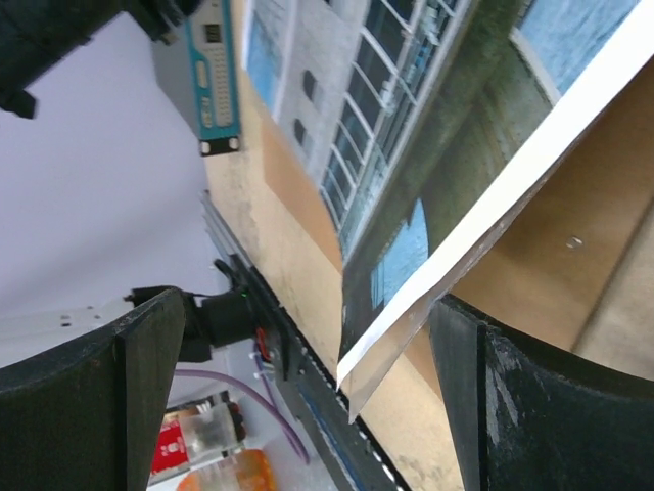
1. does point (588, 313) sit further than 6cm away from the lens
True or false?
true
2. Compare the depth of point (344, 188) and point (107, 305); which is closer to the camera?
point (344, 188)
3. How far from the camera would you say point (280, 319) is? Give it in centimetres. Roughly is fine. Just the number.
48
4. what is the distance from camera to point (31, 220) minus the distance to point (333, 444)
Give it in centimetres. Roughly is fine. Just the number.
26
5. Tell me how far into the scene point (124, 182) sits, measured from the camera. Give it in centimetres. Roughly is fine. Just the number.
70
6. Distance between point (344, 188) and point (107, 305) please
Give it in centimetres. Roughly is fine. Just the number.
33
